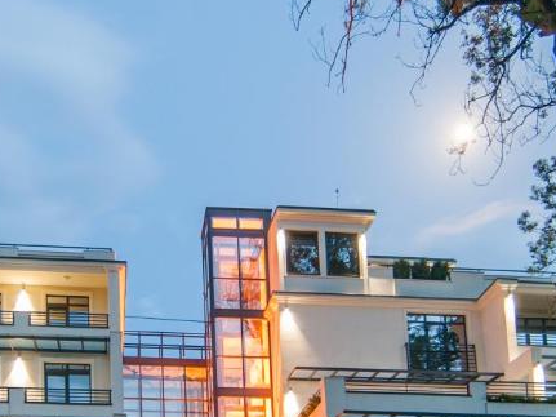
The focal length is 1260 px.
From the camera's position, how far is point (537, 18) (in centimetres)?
2179

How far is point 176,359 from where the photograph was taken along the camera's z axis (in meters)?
43.6

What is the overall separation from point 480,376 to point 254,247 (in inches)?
361

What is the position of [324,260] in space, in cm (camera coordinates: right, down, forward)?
(156, 175, 4290)

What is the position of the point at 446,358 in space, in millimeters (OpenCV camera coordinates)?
(5688, 5062, 42916)

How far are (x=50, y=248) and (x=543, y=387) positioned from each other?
655 inches

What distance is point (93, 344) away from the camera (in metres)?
39.6

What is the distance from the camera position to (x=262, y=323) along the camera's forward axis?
142 feet

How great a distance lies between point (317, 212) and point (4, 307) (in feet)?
35.8

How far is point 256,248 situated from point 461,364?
8.09 metres

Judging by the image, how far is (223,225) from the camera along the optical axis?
44509 millimetres

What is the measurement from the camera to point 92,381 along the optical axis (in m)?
39.7

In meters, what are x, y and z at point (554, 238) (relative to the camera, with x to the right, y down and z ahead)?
(4.78, 0.52, 22.29)

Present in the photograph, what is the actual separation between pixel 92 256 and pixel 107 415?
5.94m

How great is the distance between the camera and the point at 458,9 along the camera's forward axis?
2209 cm

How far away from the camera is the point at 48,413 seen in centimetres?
3731

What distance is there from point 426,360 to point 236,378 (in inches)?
252

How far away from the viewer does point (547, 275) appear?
139ft
